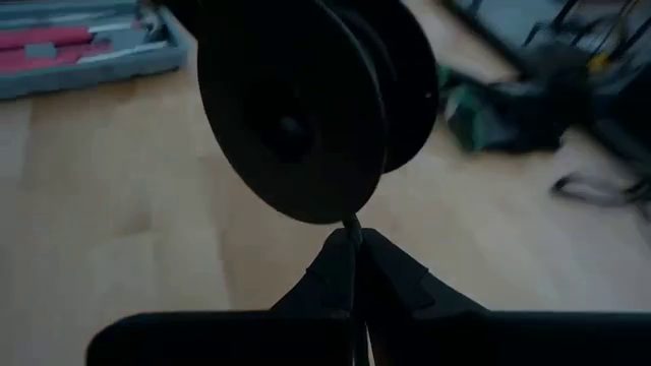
Between the spot at (404, 221) and the spot at (572, 154), which is at greater depth?
a: the spot at (572, 154)
b: the spot at (404, 221)
Answer:
a: the spot at (572, 154)
Between the spot at (66, 239) and the spot at (630, 87), which is at greater depth?
a: the spot at (630, 87)
b: the spot at (66, 239)
Answer:
a: the spot at (630, 87)
Between the spot at (563, 235) and the spot at (532, 33), which is at greater depth?
a: the spot at (563, 235)
b: the spot at (532, 33)
Answer:
b: the spot at (532, 33)
Judging from the image, how far is the spot at (593, 81) from the spot at (572, 154)?
a: 500in
b: 283in
c: 160in
d: 91in
Answer:
d: 91in
Is the spot at (593, 81) out past 140in from the camera?
a: Yes
b: No
Answer:
b: No
Estimate how far the spot at (563, 235) lies from the spot at (66, 239) in the physical scene.
a: 10in
b: 17in
Answer:
b: 17in
